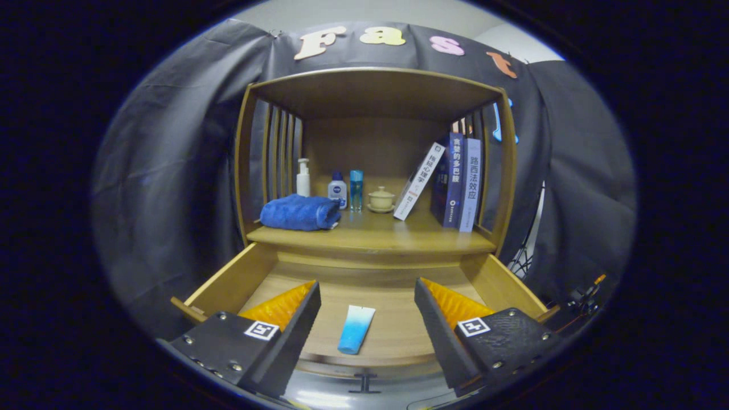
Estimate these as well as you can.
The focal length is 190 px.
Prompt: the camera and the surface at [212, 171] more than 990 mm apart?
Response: No.

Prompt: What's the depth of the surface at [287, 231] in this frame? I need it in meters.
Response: 0.379 m.

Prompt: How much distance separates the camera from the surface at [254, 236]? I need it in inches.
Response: 13.3 in.

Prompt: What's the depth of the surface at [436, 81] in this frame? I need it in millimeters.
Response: 268 mm.

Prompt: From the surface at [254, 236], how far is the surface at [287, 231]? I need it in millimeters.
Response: 75 mm.

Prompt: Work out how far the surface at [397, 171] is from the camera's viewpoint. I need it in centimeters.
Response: 63.6 cm.

